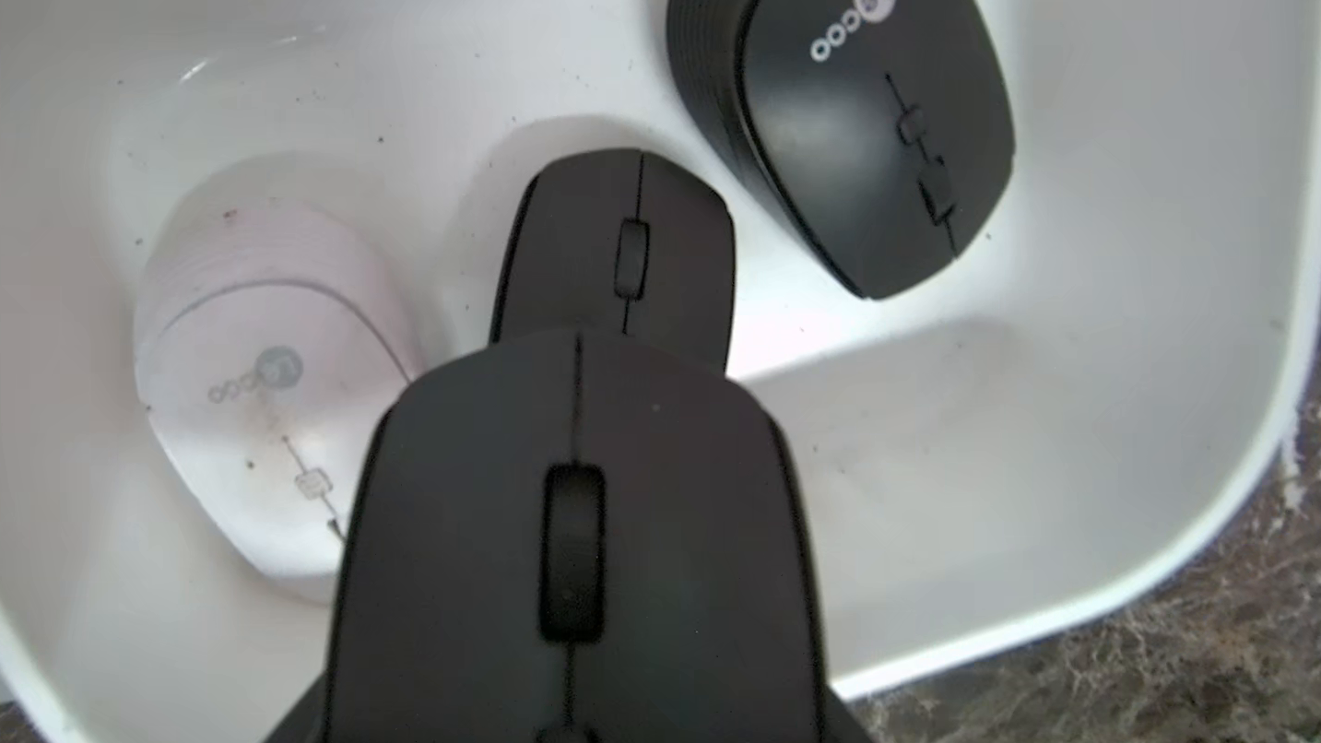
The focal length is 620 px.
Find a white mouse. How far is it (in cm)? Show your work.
Pixel: (274, 331)
Edge pixels: (207, 512), (323, 214)
Size in pixels = √((323 - 207)² + (512 - 214)²) = 320 px
Physical size ≈ 6.6 cm
Distance from the camera = focal length · physical size / size in pixels = 620 · 6.6 / 320 = 12.8 cm
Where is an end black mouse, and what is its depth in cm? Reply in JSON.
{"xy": [827, 40], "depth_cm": 12.6}
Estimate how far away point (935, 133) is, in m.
0.137
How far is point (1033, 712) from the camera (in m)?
0.223
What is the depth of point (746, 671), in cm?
6.8
